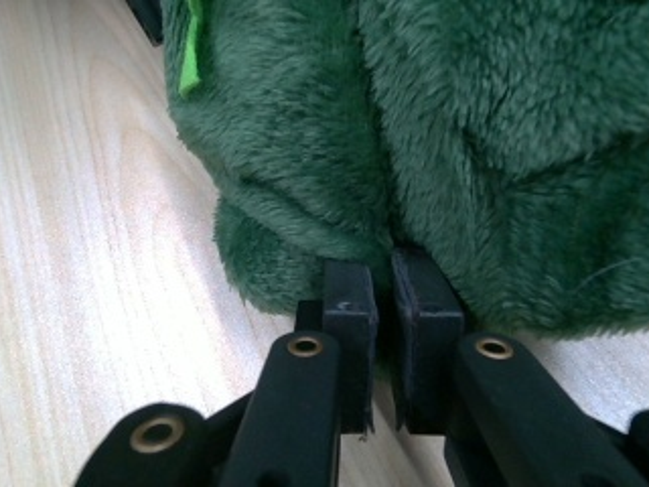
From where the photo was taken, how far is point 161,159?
0.479 ft

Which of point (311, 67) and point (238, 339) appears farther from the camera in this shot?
point (238, 339)

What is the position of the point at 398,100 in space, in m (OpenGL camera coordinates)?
(0.013, 0.025, -0.077)

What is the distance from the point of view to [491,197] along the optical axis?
7.2cm

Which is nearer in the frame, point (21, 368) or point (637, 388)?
point (637, 388)

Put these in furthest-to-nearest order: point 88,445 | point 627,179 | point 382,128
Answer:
point 88,445
point 382,128
point 627,179

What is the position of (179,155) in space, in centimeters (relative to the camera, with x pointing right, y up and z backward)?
(-4.8, 2.9, -14.5)

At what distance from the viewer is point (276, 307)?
3.67 inches

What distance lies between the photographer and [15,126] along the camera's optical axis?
6.42 inches

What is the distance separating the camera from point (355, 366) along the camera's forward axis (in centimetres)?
7.4

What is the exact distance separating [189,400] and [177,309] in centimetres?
2.5

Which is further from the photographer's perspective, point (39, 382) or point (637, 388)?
point (39, 382)

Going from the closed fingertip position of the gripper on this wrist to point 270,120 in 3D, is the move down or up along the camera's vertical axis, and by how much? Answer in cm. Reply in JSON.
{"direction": "up", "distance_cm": 2.9}

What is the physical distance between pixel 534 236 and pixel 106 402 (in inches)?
4.33

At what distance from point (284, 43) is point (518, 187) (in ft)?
0.15

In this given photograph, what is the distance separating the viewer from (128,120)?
15.5 centimetres

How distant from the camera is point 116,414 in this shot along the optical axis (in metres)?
0.11

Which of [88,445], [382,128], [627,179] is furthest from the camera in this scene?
[88,445]

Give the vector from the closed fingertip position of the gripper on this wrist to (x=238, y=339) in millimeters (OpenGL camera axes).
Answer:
(-33, -19, -5)

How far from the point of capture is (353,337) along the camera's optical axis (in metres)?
0.07

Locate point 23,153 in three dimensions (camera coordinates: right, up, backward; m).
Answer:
(-0.107, 0.032, -0.157)

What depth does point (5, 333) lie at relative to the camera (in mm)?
128

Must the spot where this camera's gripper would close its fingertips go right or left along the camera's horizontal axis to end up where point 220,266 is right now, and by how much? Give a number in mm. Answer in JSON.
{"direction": "left", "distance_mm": 40}

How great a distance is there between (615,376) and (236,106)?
0.10 metres

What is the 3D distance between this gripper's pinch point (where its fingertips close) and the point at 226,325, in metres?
0.04

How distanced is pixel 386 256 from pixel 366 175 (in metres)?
0.02

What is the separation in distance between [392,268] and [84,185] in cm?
11.2
